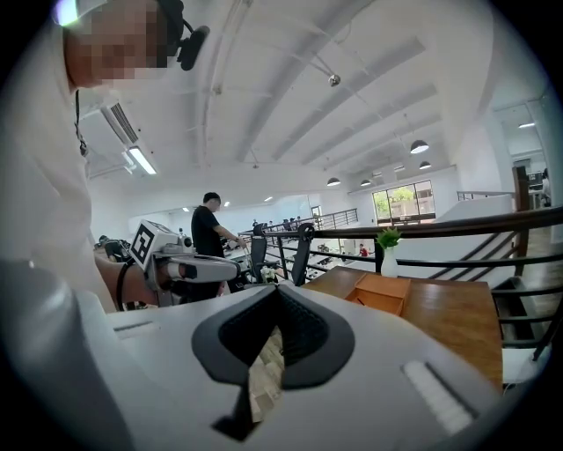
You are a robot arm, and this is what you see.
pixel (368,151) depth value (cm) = 457
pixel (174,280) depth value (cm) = 17
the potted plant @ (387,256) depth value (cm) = 63
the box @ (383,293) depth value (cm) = 46
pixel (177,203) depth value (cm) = 425
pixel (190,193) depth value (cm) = 438
